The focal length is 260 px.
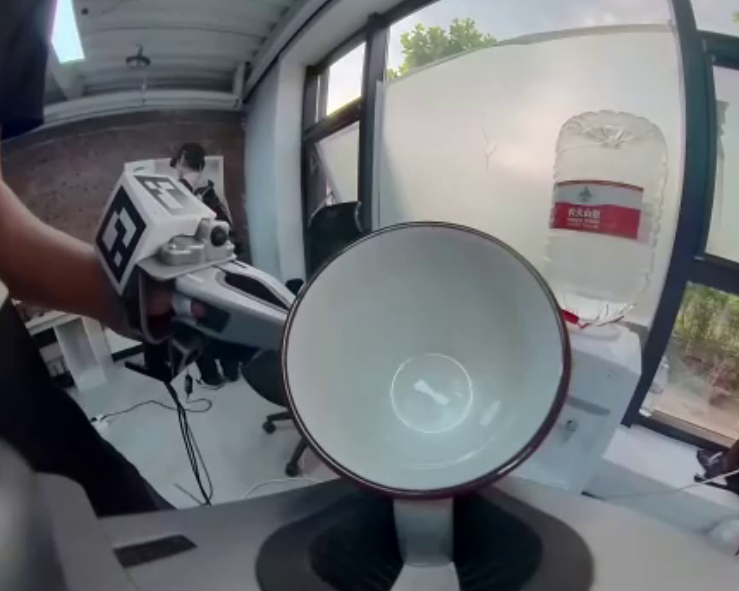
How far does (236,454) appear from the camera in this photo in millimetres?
1264

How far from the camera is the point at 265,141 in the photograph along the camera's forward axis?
2519mm

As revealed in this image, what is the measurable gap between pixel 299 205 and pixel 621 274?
266.6 centimetres

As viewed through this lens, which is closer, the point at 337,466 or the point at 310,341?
the point at 337,466

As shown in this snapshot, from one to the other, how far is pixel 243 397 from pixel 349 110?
7.386 feet

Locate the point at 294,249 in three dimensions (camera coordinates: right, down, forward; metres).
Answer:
(-0.736, -0.449, 2.622)

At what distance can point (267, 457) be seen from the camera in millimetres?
1230

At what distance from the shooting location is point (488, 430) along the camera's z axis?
0.231 feet

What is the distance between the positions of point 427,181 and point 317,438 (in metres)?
1.64

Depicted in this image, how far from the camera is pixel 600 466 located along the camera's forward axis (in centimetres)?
52.6

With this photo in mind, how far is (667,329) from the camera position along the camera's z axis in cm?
50.6

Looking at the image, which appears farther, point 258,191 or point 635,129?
point 258,191

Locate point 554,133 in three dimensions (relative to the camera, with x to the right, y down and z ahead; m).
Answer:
(0.732, -0.742, 0.860)

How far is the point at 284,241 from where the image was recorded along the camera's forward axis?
8.371ft

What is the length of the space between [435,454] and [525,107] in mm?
1433

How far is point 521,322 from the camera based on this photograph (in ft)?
0.25

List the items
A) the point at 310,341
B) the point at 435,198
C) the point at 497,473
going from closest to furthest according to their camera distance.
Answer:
the point at 497,473 → the point at 310,341 → the point at 435,198

